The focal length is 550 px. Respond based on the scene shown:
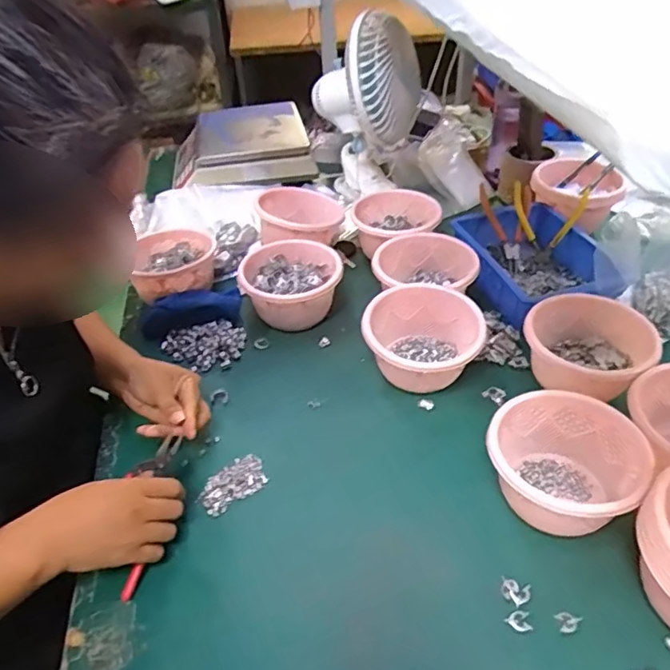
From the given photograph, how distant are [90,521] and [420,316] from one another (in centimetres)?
47.5

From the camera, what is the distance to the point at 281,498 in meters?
0.61

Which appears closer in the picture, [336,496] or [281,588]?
[281,588]

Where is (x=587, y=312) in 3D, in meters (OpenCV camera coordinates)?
(0.332, -0.030, 0.720)

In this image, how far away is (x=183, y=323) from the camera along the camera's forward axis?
81.1 cm

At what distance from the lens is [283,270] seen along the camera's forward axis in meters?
0.83

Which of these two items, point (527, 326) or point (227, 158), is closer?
point (527, 326)

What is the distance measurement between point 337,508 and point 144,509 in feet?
0.66

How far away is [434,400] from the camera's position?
711 mm

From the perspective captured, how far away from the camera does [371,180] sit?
1.10 metres

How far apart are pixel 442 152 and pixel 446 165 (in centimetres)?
2.6

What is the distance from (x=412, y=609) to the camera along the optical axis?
512mm

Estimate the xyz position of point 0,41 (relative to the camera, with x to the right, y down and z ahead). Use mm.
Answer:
(-198, -174, 324)

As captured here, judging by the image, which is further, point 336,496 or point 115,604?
point 336,496

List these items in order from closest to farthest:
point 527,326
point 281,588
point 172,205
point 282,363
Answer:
point 281,588, point 527,326, point 282,363, point 172,205

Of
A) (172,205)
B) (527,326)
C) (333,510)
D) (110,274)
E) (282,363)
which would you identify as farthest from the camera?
(172,205)

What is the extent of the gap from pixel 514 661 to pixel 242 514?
0.30m

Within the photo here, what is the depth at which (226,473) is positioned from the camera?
633mm

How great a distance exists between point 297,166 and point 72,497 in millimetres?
782

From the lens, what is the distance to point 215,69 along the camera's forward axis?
2.13 metres

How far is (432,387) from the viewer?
0.71 metres

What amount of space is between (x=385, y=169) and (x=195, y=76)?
1.38 meters

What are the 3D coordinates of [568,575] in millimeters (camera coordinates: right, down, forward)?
(225, 231, 525)
